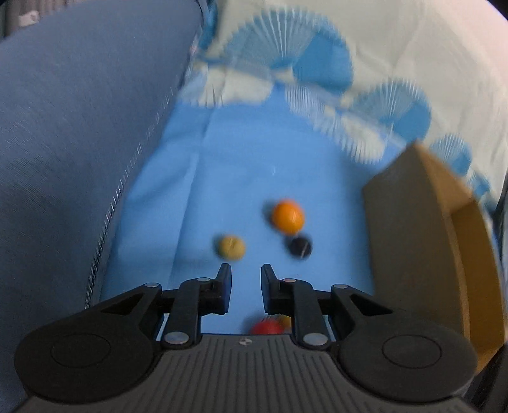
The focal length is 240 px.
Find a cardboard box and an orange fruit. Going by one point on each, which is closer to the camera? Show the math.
Cardboard box: at (432, 263), depth ≈ 20.6 cm
Orange fruit: at (288, 217), depth ≈ 26.4 cm
Comparison: 20.6 < 26.4
Closer: cardboard box
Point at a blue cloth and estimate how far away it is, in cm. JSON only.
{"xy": [219, 166], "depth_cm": 30.0}
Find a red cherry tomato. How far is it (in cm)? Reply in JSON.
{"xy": [269, 326], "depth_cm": 20.4}
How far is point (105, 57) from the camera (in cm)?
13.3
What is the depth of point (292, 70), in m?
0.405
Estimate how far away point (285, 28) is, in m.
0.332
